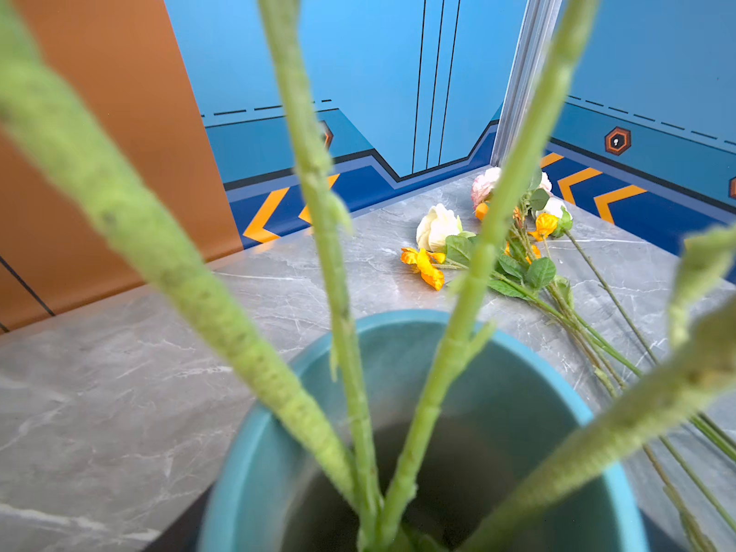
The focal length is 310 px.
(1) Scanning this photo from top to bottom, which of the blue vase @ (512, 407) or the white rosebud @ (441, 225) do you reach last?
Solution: The blue vase
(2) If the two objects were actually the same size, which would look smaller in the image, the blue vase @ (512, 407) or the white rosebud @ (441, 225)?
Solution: The white rosebud
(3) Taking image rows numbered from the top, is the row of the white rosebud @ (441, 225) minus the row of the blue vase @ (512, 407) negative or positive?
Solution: Negative
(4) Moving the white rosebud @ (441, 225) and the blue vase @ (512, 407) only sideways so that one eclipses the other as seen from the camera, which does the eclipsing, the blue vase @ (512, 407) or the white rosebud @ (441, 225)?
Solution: The blue vase
